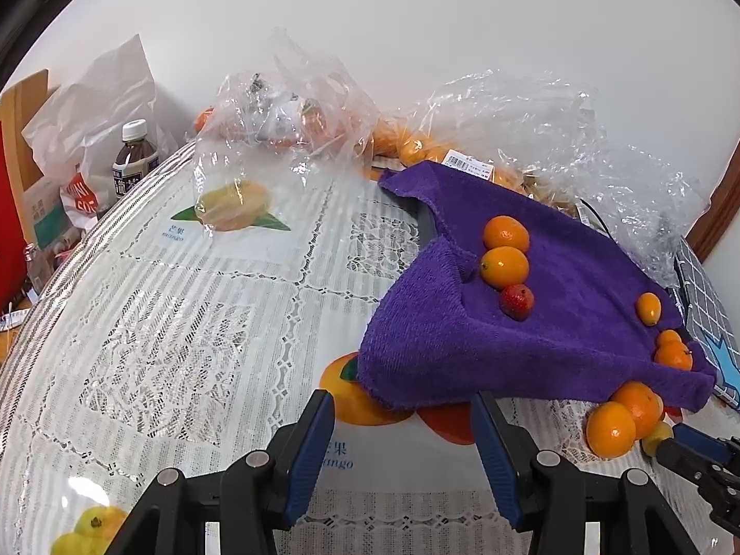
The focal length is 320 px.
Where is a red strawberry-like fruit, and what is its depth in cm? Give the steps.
Pixel: (515, 299)
Opposite edges: (500, 292), (532, 308)
Span in the image = sqrt((532 - 500)**2 + (308 - 292)**2) = 36 px
Physical span ~ 2.4 cm
Distance = focal length * physical span / span in the image = 320 * 2.4 / 36 = 21.3 cm
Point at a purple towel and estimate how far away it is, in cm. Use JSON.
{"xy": [440, 341], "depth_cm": 13.7}
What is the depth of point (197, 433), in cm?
10.2
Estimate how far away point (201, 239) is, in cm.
17.0
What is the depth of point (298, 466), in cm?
7.5
